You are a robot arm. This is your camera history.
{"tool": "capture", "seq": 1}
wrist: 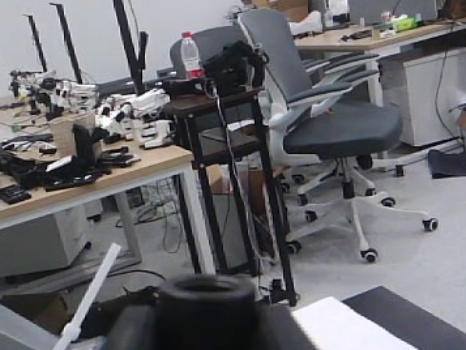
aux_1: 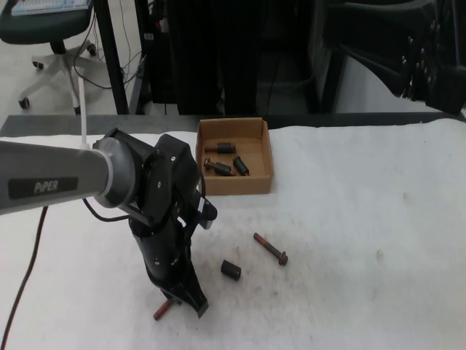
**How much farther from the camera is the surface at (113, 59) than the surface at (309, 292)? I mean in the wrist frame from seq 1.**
about 1.86 meters

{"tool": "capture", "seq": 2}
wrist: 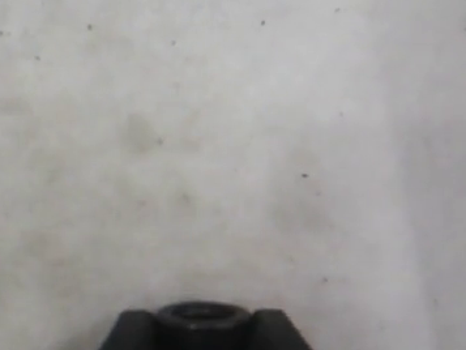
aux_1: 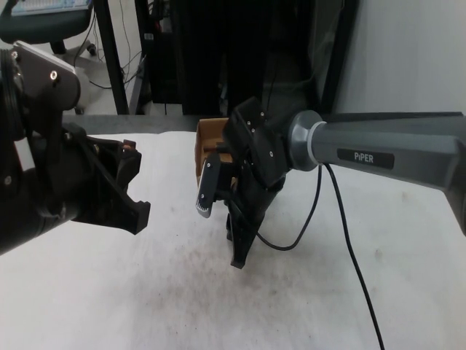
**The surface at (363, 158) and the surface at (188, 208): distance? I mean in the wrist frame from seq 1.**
about 1.10 meters

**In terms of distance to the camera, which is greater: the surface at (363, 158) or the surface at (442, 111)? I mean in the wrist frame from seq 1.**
the surface at (442, 111)

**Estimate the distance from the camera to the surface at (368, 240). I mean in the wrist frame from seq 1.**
about 2.84 meters

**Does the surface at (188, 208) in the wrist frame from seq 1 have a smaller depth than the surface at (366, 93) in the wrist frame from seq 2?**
no

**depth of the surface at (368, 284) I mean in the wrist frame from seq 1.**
about 2.47 meters

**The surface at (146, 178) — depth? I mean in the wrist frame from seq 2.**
about 0.12 meters

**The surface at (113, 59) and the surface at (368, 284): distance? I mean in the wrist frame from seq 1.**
about 2.59 meters

